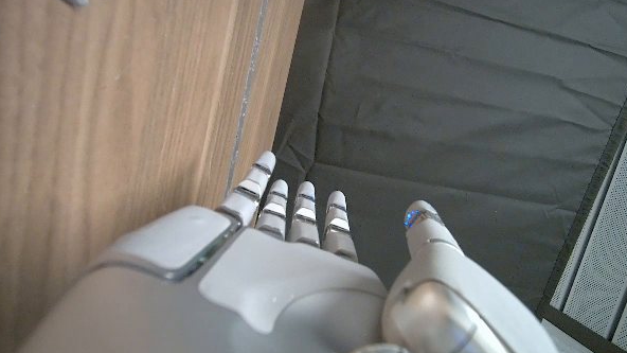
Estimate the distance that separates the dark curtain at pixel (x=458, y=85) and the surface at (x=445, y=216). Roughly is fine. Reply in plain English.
Straight-line distance, the dark curtain at pixel (x=458, y=85) to the surface at (x=445, y=216): 0.31m.
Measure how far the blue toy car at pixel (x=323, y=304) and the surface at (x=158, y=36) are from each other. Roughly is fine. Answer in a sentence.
I can't see the blue toy car here.
